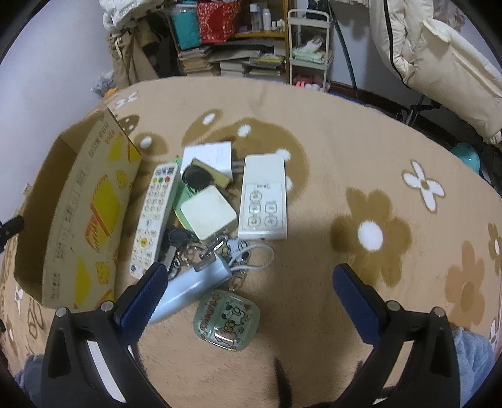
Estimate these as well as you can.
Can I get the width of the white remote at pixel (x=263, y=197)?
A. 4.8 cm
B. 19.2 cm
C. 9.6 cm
A. 4.8 cm
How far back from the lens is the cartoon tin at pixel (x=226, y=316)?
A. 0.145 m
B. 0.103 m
A. 0.145 m
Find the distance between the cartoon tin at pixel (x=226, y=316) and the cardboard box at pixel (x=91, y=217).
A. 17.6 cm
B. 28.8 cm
A. 17.6 cm
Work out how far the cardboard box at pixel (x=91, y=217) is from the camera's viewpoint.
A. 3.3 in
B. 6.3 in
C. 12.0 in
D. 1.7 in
B. 6.3 in
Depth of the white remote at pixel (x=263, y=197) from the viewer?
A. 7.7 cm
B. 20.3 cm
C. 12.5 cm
B. 20.3 cm
